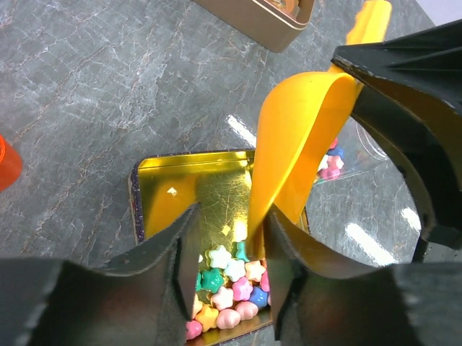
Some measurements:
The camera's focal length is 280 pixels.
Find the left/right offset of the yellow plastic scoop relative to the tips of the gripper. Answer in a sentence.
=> The lateral shift required before the jaws line up with the yellow plastic scoop is 3.8 cm to the right.
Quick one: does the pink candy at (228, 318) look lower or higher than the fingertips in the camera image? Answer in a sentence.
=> In the camera image, the pink candy at (228, 318) appears lower than the fingertips.
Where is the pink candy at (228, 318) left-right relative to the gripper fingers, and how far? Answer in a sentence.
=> The TCP must translate sideways to align with the pink candy at (228, 318), by 0.5 cm to the left.
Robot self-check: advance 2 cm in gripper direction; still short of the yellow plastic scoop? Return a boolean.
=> true
